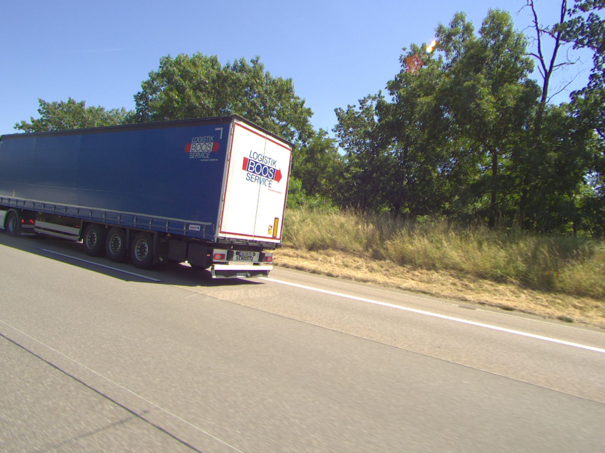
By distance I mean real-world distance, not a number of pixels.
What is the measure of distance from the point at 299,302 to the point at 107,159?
7767 mm

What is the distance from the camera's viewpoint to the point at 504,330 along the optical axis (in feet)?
27.1

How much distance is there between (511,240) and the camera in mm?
15436

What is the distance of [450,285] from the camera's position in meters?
13.7

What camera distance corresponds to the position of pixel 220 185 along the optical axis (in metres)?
9.02

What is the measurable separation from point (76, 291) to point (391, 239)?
12.9 meters

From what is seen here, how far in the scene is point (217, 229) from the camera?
8.92m

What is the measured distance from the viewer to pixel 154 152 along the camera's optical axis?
10519 millimetres

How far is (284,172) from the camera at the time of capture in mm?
9506

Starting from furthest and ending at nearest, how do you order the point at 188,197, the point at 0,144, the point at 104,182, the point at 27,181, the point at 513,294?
1. the point at 0,144
2. the point at 27,181
3. the point at 513,294
4. the point at 104,182
5. the point at 188,197

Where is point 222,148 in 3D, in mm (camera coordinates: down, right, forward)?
(-1816, -1914, 9099)

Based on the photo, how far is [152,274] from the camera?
992 centimetres

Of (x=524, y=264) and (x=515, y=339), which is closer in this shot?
(x=515, y=339)

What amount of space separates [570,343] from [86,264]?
12.0 metres

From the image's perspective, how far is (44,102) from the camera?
5045cm

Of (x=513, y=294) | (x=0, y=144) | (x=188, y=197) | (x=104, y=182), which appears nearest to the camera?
(x=188, y=197)

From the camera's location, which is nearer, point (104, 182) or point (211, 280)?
point (211, 280)

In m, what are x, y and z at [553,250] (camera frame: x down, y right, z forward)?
(0.88, 9.59, 13.96)

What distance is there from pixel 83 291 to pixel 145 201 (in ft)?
13.4

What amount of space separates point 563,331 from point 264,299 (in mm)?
7614

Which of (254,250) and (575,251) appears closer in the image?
(254,250)

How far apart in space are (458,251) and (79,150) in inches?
570

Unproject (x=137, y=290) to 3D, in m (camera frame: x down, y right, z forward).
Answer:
(1.25, -3.35, 7.66)
